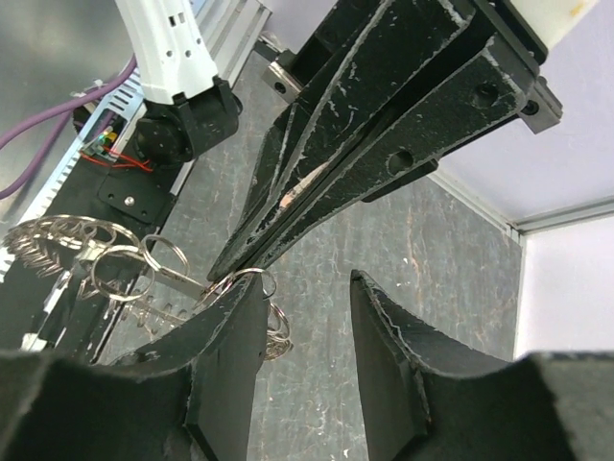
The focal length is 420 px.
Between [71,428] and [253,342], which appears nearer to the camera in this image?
[71,428]

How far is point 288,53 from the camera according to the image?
0.606 ft

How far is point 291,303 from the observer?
57.6 cm

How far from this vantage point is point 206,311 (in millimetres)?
104

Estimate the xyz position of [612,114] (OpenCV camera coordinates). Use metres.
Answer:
(0.479, -0.181, 0.641)

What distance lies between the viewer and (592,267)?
793 mm

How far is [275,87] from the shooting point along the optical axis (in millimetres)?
189

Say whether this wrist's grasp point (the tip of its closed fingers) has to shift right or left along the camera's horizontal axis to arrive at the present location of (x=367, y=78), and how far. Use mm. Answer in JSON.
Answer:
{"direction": "right", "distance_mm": 19}

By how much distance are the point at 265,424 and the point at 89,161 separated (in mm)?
379

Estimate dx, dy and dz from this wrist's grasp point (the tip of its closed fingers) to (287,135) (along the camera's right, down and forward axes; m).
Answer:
(-0.008, -0.055, 0.017)

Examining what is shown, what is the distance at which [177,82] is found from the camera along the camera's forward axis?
382 millimetres

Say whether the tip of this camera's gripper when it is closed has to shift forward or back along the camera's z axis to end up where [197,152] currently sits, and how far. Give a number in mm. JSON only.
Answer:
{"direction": "forward", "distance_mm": 272}

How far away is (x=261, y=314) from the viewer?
13.8cm

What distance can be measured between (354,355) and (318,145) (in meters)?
0.523

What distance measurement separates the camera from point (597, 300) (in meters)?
0.760

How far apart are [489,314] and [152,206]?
2.124 ft

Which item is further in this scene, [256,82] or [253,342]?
[256,82]

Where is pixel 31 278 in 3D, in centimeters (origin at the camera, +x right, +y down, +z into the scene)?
(-28.1, 4.8, 42.1)

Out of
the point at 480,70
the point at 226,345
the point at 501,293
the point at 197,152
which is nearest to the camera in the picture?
the point at 226,345

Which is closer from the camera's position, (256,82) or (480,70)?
(480,70)

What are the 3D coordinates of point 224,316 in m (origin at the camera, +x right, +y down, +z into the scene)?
(-0.020, 0.021, 0.100)

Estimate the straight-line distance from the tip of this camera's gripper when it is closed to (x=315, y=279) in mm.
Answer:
460

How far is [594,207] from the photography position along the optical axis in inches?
32.35

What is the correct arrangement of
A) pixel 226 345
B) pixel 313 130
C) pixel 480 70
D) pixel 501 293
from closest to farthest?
pixel 226 345, pixel 480 70, pixel 313 130, pixel 501 293

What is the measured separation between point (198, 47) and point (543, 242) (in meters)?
0.836

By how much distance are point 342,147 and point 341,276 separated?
504 mm
